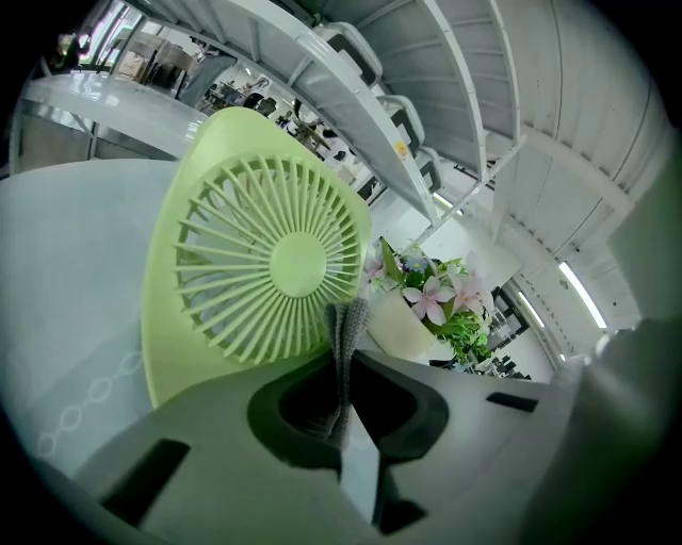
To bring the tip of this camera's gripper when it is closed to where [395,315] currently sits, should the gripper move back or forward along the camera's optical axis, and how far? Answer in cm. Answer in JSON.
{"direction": "forward", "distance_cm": 12.5}

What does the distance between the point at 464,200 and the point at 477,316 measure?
37.56 inches

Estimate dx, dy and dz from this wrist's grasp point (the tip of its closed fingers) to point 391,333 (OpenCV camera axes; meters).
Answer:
(0.072, 0.047, 0.128)

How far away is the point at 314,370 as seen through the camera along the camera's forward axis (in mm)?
73

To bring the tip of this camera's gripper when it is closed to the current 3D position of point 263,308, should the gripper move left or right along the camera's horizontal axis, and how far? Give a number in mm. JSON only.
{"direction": "left", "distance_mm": 46}

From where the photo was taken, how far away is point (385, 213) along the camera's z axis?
4.170ft

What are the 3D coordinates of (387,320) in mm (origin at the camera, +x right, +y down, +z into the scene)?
(73, 80, 241)

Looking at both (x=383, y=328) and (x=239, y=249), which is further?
(x=383, y=328)

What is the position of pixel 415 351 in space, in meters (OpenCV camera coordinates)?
(0.120, 0.132, 0.231)

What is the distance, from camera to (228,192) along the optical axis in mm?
69

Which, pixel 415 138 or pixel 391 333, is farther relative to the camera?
pixel 415 138

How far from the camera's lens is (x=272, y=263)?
0.074m

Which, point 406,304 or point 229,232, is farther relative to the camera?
point 406,304

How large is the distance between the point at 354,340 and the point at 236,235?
0.092 metres

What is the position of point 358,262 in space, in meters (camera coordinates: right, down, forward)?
(0.015, -0.007, 0.132)

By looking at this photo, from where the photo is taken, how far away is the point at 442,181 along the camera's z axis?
829mm

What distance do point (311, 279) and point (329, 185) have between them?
62mm

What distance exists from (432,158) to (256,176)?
97.0 cm

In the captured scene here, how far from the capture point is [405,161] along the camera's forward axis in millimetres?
499

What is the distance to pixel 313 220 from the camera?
0.107 metres

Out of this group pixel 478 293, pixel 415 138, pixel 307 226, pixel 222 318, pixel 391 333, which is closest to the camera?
pixel 222 318

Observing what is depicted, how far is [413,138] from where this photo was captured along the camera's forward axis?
60.3 cm

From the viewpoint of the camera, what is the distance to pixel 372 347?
23.7cm

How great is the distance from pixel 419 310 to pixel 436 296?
0.033 m

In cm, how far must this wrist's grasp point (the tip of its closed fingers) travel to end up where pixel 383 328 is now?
15.1

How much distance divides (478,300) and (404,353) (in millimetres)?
139

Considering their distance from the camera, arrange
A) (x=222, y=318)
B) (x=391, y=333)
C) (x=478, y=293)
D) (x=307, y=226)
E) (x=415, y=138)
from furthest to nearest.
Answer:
(x=415, y=138)
(x=391, y=333)
(x=478, y=293)
(x=307, y=226)
(x=222, y=318)
